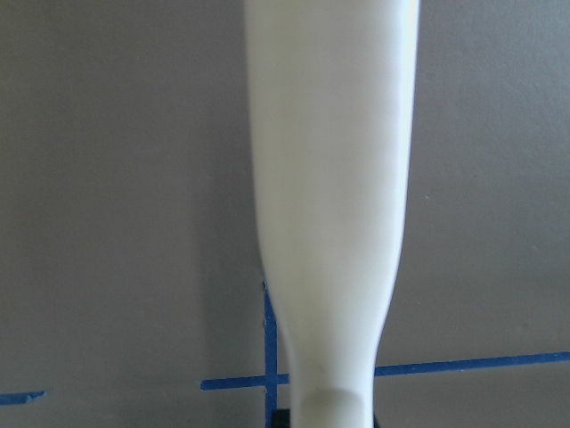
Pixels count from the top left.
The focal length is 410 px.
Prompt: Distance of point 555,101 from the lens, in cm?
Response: Its depth is about 32 centimetres.

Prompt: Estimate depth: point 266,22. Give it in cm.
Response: It's about 13 centimetres away.

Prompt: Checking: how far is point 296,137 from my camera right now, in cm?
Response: The depth is 12 centimetres.

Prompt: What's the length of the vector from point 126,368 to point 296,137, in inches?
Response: I get 11 inches.

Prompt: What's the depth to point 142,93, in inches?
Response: Point 142,93 sits about 11 inches away.

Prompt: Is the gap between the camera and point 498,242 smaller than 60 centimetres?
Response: yes

